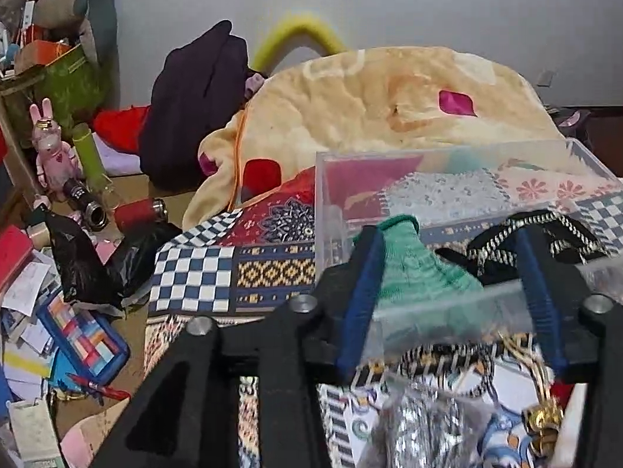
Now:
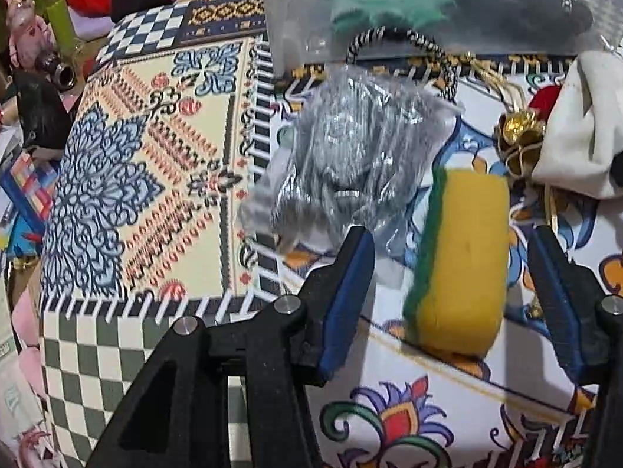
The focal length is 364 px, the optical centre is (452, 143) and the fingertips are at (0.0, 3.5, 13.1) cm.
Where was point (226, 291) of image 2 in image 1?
out of view
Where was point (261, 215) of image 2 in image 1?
out of view
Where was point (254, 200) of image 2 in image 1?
out of view
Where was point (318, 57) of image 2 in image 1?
[375, 357]
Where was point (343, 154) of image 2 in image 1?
[415, 467]
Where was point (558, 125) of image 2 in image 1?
[569, 428]
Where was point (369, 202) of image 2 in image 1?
out of view
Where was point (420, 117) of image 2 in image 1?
[468, 429]
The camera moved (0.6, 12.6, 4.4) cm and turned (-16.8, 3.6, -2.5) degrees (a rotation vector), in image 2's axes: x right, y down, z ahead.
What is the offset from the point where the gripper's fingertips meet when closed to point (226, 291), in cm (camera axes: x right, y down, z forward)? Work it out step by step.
Same point in image 1: out of view, so can't triangulate
Estimated depth ≈ 11.5 cm
Right of the camera ≈ -9.0 cm
Down from the camera ≈ 5.9 cm
From the fingertips = (right, down, depth) - fingertips = (-9.0, 5.9, 11.5) - (0.0, 3.5, 13.1) = (-9.0, 2.4, -1.6) cm
If I closed now, would that point be between the fingertips? no
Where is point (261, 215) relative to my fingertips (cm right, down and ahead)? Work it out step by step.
Same point in image 1: out of view, so can't triangulate
Estimated depth ≈ 12.7 cm
Right of the camera ≈ -7.5 cm
Down from the camera ≈ 2.9 cm
From the fingertips = (right, down, depth) - fingertips = (-7.5, 2.9, 12.7) - (0.0, 3.5, 13.1) = (-7.5, -0.6, -0.4) cm
If I closed now, would that point be between the fingertips? no
